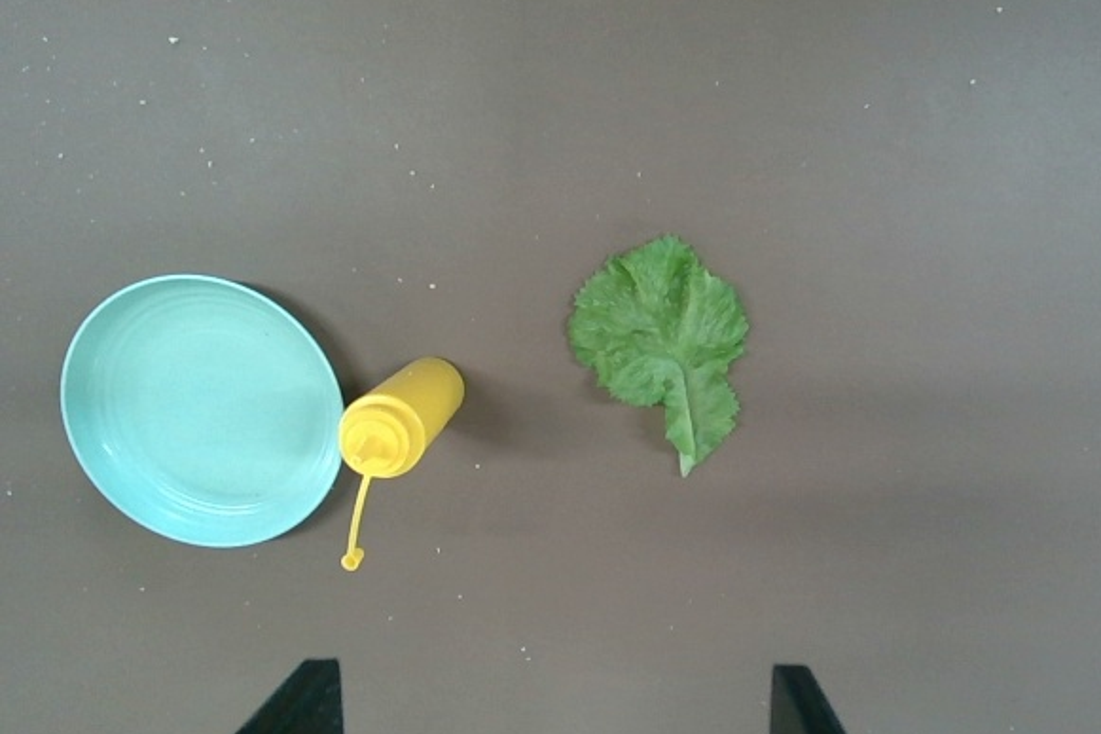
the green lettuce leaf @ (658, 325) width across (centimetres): 14.2
